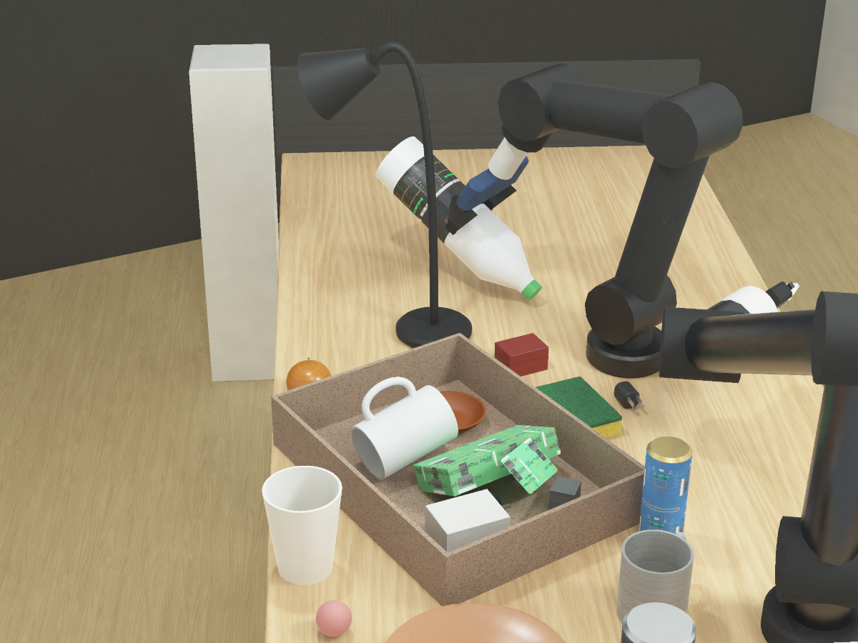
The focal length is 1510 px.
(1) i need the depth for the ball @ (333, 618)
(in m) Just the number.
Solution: 1.64
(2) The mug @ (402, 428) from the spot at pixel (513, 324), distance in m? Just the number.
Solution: 0.44
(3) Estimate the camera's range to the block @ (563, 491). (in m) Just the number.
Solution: 1.85
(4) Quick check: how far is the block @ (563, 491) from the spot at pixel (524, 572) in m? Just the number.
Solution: 0.13
